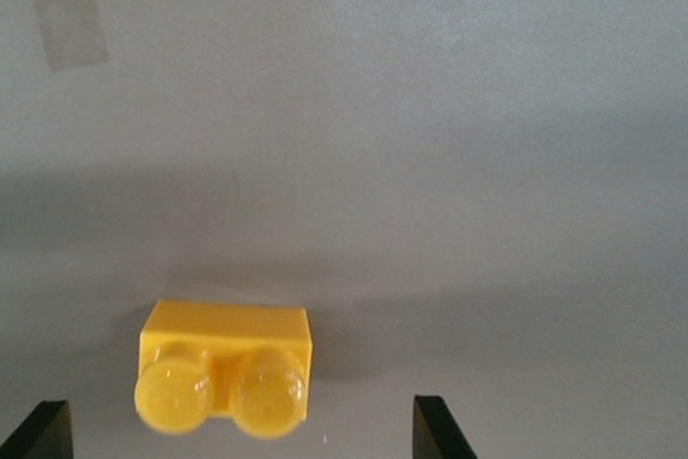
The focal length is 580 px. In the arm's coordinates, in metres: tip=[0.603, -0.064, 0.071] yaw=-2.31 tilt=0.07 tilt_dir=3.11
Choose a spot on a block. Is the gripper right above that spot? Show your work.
Block: pixel (212, 359)
Where the gripper would land: (247, 347)
Gap right in the image ~ -0.013 m
Gap up in the image ~ -0.004 m
Image right, in the arm's axes = (cos(yaw), sin(yaw)) = (cos(-2.31), sin(-2.31)) = (-0.674, -0.739)
Image up, in the arm's axes = (-sin(yaw), cos(yaw)) = (0.739, -0.674)
Move = gap right * image right + gap up * image up = -0.013 * (-0.674, -0.739) + (-0.004) * (0.739, -0.674) = (0.006, 0.012) m
Goal = tip + move = (0.603, -0.064) + (0.006, 0.012) = (0.609, -0.052) m
Length of the move = sqrt(0.006**2 + 0.012**2) = 0.013 m
Lined up (within 0.02 m)? 0.013 < 0.02, so yes
